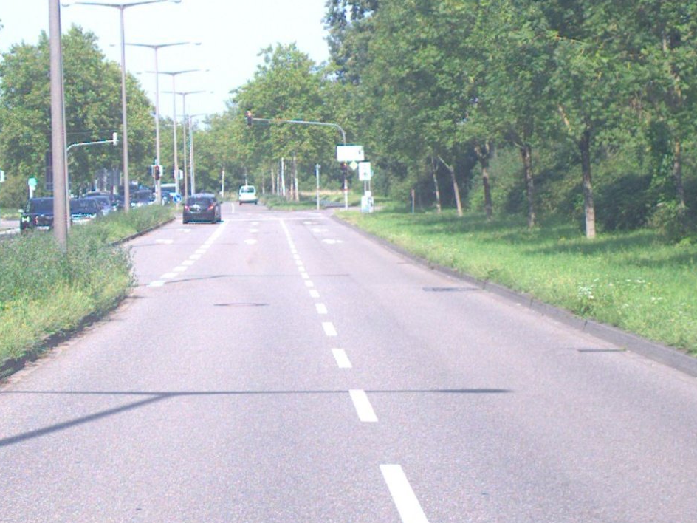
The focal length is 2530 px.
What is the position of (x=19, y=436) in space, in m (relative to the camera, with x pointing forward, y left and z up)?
(16.54, 2.16, -1.14)

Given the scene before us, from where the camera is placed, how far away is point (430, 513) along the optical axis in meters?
12.7

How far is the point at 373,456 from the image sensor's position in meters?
15.3

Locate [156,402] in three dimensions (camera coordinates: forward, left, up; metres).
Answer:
(19.70, 1.50, -1.09)

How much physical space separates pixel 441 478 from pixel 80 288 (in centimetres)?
1596

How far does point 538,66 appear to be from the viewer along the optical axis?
52.5m

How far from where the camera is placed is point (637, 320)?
2852 cm

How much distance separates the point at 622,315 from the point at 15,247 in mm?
7219

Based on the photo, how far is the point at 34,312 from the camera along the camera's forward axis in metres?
25.1

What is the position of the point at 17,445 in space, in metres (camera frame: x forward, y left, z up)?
(15.93, 2.09, -1.15)

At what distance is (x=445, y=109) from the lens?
261 feet

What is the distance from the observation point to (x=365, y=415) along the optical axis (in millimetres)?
18426

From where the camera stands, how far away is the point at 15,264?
2861 centimetres

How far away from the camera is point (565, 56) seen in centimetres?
4897
